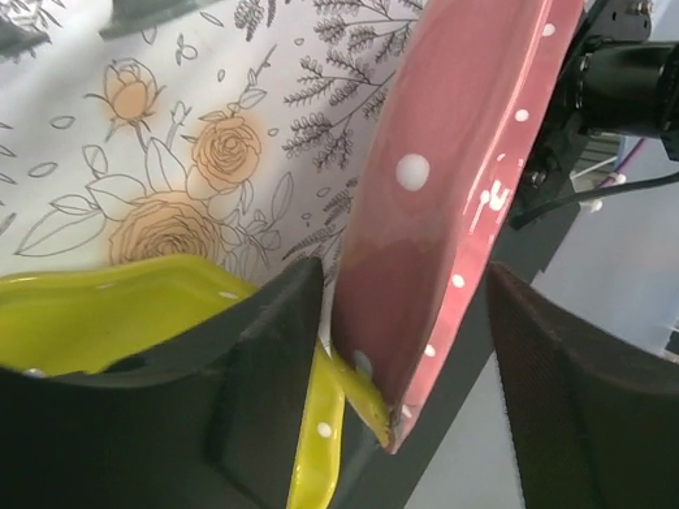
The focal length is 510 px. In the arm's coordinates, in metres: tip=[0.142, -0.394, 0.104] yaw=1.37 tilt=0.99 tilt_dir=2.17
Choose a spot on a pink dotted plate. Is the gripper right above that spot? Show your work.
Pink dotted plate: at (487, 48)
Where the gripper would land: (254, 220)
Gap right in the picture ~ -0.022 m (measured in the arm's xy plane; from this camera angle, the point appears right of the landing spot)
Gap up in the picture ~ 0.059 m
Picture right, in the arm's axes = (cos(yaw), sin(yaw)) = (cos(1.37), sin(1.37)) = (0.199, 0.980)
Picture up, in the arm's axes = (-sin(yaw), cos(yaw)) = (-0.980, 0.199)
Move = gap right * picture right + gap up * picture up = -0.022 * (0.199, 0.980) + 0.059 * (-0.980, 0.199) = (-0.062, -0.010) m
New position = tip + move = (0.142, -0.394) + (-0.062, -0.010) = (0.080, -0.404) m
Distance to move = sqrt((-0.062)**2 + (-0.010)**2) = 0.063 m
Lined up (within 0.02 m)? 0.063 >= 0.02, so no
